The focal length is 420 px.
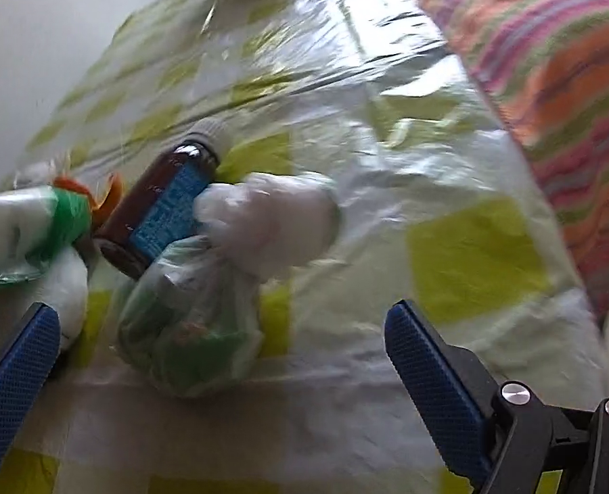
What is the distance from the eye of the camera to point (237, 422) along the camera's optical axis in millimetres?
158

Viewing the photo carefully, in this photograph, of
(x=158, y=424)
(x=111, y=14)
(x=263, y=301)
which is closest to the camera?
(x=158, y=424)

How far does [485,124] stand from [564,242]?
0.300ft

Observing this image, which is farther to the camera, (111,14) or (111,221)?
(111,14)

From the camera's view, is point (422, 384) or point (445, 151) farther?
point (445, 151)

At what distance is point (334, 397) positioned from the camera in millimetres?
154

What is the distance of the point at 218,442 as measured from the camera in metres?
0.154

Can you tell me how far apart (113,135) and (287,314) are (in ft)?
1.043

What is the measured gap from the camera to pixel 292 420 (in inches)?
6.01

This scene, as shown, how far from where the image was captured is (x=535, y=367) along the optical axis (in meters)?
0.133

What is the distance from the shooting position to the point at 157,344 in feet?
0.491

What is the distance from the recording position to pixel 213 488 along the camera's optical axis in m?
0.141

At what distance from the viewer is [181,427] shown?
163 millimetres

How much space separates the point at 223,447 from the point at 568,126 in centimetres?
28.5

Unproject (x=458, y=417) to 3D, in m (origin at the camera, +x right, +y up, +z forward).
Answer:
(0.033, -0.036, 0.078)

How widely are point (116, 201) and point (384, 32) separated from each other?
0.270 metres

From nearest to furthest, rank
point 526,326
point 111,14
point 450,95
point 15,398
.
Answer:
point 15,398 < point 526,326 < point 450,95 < point 111,14

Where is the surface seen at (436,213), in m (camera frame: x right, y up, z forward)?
(0.064, 0.014, 0.194)

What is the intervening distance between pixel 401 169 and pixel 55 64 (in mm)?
954

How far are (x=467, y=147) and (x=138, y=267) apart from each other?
0.189 meters

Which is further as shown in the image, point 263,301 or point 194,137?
point 194,137

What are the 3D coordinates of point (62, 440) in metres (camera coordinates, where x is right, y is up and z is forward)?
(-0.116, -0.105, 0.171)

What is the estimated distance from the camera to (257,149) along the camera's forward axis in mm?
280
